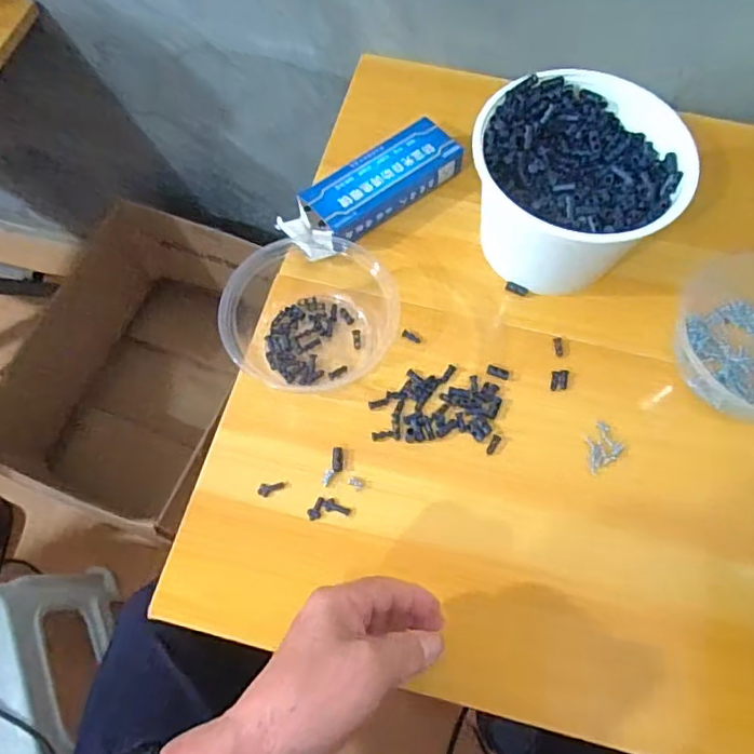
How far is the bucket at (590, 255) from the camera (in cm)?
50.5
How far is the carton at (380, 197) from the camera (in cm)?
55.8
